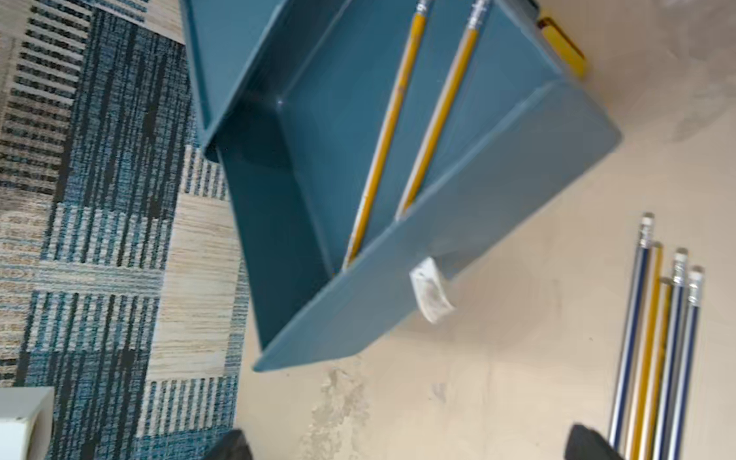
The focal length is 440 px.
> At what distance from the camera does the spot at <159, 240> appear? Reply in plain English.
The camera is 67.0 centimeters from the spot at <159, 240>.
> Where along the depth axis is the spot at <388, 274>, counting from the camera? Reply in plain English.
18.8 centimeters, roughly.
> How far does the camera sit from the spot at <153, 218>? Reply in plain English.
66.6 centimeters or so.
> Guess how far the spot at <164, 383> is from the lens. Reply in plain English.
67.4 centimeters.
> Depth estimate for the spot at <376, 252>, please. Reply in plain English.
Around 16.9 centimeters.
> Please tell me the depth of the spot at <463, 397> as seen from the camera. Reply in plain English.
37.8 centimeters.
> Depth of the spot at <243, 21> from the viewer? Reply in plain English.
26.6 centimeters, roughly.
